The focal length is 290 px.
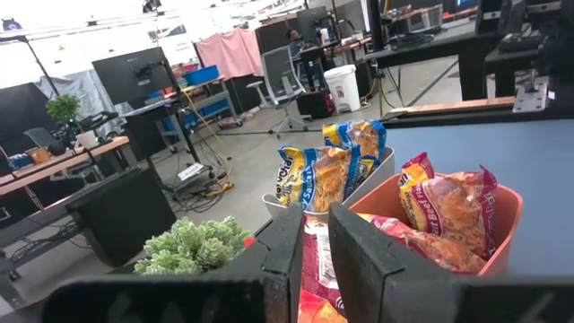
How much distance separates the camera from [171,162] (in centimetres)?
411.5

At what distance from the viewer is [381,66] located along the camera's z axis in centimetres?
117.7

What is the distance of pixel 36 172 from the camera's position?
2.06 metres

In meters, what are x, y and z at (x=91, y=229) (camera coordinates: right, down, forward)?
(-1.413, 0.463, 2.047)

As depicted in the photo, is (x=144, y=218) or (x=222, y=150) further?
(x=222, y=150)

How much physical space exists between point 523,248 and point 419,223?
0.376ft

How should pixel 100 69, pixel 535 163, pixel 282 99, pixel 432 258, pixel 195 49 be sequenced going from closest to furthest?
1. pixel 432 258
2. pixel 535 163
3. pixel 100 69
4. pixel 282 99
5. pixel 195 49

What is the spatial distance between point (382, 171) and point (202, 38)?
5.61 meters

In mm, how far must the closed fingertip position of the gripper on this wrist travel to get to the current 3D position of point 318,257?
135

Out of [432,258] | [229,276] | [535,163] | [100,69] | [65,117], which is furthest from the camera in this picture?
[100,69]

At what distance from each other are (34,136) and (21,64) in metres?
0.98

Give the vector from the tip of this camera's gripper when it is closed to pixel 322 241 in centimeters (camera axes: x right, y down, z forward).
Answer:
(1.8, 4.7, 13.8)

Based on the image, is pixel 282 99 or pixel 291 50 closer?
pixel 282 99

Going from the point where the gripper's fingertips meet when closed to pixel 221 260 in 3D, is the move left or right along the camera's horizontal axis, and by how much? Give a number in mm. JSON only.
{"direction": "left", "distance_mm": 74}

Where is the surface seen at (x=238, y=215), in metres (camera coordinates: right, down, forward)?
(-0.424, 0.424, 2.394)

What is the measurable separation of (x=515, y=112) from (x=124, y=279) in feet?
2.42

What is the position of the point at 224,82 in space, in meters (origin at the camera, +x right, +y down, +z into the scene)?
(-1.181, -1.476, 5.273)

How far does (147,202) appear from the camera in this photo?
7.758 ft

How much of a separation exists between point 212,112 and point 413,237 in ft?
17.11

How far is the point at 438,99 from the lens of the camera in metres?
3.38

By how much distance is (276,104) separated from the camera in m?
3.83

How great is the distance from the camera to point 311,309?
18.6cm

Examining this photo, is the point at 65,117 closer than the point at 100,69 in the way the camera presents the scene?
Yes

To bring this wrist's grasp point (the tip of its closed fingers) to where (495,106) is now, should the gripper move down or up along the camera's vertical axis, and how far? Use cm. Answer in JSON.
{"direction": "up", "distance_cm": 15.2}

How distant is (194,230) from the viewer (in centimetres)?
28.0

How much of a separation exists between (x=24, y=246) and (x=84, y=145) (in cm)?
91.2

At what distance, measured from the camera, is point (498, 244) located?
0.31 m
